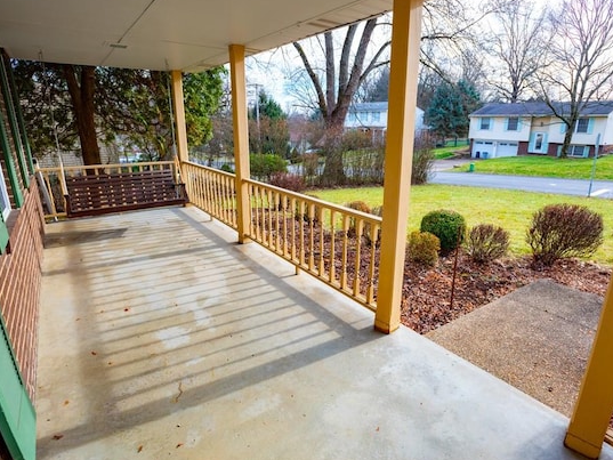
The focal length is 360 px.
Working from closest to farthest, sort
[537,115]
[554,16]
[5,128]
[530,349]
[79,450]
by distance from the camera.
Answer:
[79,450]
[530,349]
[5,128]
[554,16]
[537,115]

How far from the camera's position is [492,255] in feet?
15.7

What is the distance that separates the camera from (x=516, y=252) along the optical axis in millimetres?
5190

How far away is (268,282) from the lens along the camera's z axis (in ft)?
12.1

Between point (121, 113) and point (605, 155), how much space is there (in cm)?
1658

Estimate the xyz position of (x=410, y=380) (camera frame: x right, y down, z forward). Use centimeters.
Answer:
(65, 94, 224)

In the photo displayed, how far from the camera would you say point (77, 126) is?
25.5 feet

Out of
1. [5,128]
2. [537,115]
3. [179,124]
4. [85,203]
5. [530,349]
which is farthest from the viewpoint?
[537,115]

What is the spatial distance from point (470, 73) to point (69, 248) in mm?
14029

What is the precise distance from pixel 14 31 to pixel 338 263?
13.7 ft

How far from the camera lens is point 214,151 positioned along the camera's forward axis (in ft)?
45.1

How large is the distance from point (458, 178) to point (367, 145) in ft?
13.9

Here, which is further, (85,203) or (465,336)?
(85,203)

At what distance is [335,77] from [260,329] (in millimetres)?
11522

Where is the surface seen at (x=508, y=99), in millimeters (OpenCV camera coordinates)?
(9183, -5901, 16016)

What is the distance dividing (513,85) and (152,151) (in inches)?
543

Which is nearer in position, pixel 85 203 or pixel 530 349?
pixel 530 349

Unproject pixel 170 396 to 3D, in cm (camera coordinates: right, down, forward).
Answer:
(-79, 98, 220)

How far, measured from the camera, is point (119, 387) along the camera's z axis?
2.29m

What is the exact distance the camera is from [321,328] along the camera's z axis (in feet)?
9.38

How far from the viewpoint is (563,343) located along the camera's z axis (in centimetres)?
285

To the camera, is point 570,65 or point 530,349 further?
point 570,65

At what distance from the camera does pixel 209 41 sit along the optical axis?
400 cm
